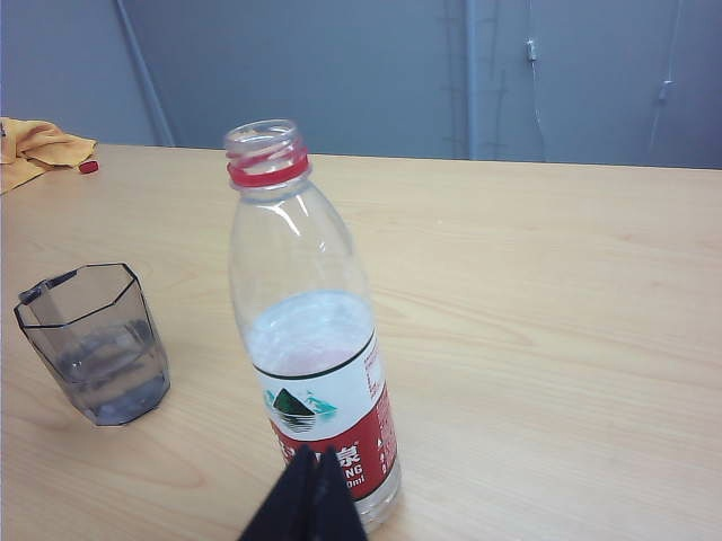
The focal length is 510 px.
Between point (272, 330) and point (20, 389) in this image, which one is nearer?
point (272, 330)

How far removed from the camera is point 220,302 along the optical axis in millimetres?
515

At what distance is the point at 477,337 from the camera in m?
0.418

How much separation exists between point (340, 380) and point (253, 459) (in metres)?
0.157

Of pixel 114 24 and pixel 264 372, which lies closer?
pixel 264 372

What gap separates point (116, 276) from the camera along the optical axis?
0.382 meters

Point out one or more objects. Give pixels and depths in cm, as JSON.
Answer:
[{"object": "yellow cloth", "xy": [41, 145], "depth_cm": 99.2}, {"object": "mug", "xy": [96, 344], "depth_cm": 34.5}]

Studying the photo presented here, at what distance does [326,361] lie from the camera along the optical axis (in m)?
0.218

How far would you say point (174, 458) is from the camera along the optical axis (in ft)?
1.163

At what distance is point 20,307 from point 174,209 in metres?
0.405

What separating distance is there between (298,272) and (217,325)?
30.1 centimetres

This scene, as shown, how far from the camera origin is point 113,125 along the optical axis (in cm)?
235.8

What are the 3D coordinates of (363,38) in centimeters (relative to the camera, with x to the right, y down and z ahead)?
(-1.4, -85.9, 192.2)

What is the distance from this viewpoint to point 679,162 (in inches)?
65.86

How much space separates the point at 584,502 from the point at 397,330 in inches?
7.65

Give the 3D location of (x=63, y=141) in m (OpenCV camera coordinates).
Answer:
(-0.594, -0.249, 1.008)

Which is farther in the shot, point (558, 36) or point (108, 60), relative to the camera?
point (108, 60)

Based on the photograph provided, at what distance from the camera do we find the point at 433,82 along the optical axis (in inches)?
74.90
